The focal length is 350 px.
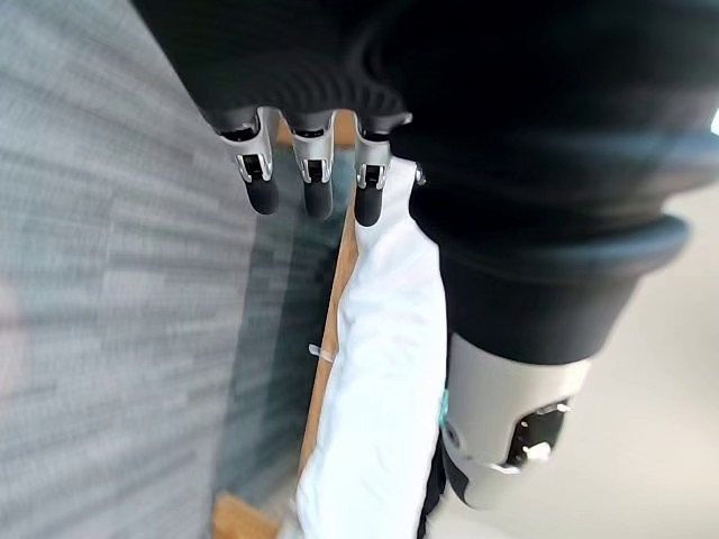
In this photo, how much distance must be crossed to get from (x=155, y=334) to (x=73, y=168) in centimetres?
33.0

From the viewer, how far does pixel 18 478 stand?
21.44 inches

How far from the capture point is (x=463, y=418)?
0.336 feet

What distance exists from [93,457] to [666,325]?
148.1 cm

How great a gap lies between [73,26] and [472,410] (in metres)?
0.73

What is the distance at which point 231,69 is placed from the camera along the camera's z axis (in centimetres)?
7.0

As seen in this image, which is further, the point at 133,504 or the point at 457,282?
the point at 133,504

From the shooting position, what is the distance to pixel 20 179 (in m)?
0.48

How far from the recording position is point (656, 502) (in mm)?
1110

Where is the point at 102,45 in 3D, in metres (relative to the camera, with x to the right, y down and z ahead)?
(-0.406, -0.376, 0.537)

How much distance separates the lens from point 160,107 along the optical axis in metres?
0.63

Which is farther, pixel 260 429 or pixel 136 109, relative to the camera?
pixel 260 429

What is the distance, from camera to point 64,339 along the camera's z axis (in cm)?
56.9

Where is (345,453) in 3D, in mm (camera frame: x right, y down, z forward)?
(-52, 392, 843)

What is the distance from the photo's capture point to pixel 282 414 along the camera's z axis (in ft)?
4.02

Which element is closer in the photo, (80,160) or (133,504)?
(80,160)

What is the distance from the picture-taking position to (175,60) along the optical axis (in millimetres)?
71

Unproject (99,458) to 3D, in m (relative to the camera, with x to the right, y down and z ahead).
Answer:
(-0.506, 0.319, 0.664)

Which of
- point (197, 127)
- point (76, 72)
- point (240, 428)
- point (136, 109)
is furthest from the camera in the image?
point (240, 428)

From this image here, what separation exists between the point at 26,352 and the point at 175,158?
1.325 ft

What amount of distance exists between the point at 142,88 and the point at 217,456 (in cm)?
87.8

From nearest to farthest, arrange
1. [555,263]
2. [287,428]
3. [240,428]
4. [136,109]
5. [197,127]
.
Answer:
[555,263], [136,109], [197,127], [240,428], [287,428]

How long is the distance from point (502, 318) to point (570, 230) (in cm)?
2.3
